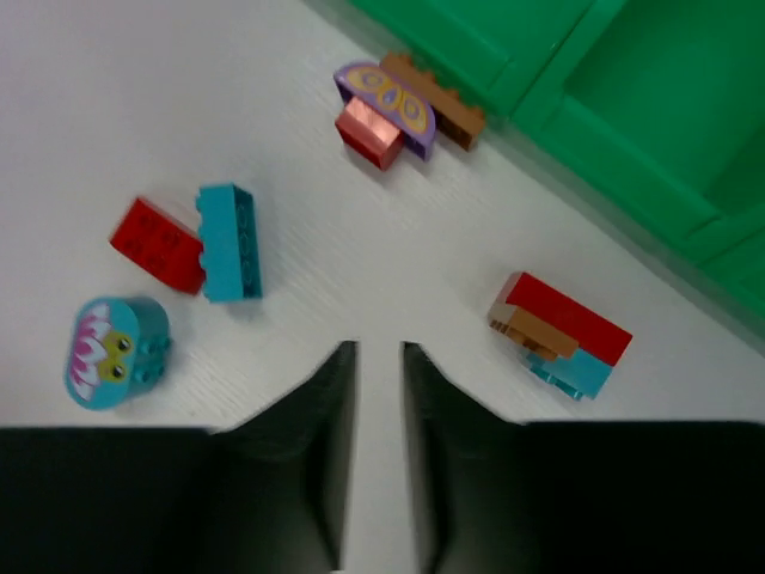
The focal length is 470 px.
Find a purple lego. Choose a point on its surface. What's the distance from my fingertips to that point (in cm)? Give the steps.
Where the fingertips would meet: at (378, 351), depth ~ 14.9 cm
Purple lego: at (391, 98), depth ~ 24.0 cm
Ahead = object depth - fingertip depth = 24.0 - 14.9 = 9.1 cm
Right of the fingertips ~ 0.7 cm
Down from the fingertips ~ -11.6 cm
Straight-line distance = sqrt(ahead**2 + right**2 + down**2) = sqrt(9.1**2 + 0.7**2 + (-11.6)**2) = 14.8 cm
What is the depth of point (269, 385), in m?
0.278
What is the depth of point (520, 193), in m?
0.267
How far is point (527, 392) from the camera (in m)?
0.267
